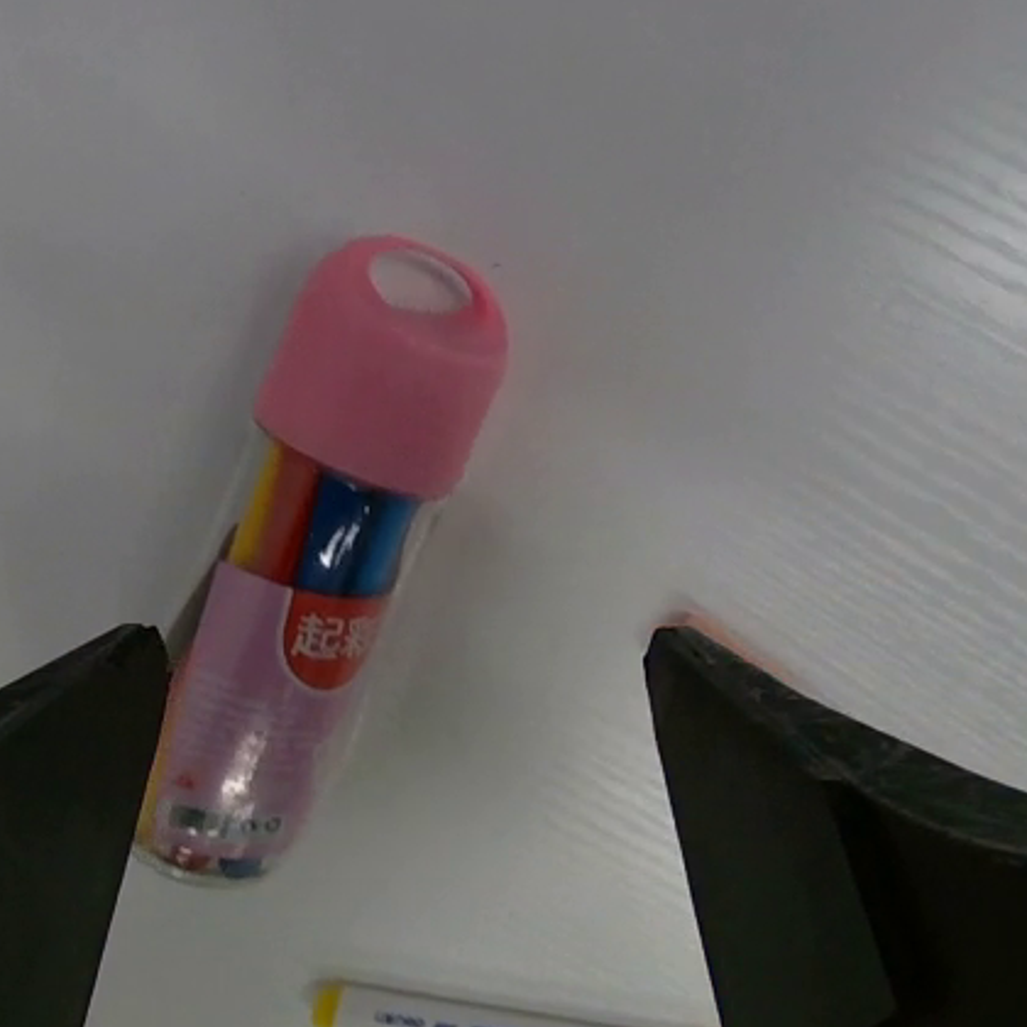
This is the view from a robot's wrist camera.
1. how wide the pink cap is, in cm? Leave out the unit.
4.1
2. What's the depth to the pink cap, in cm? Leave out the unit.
17.2
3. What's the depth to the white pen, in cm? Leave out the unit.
24.1
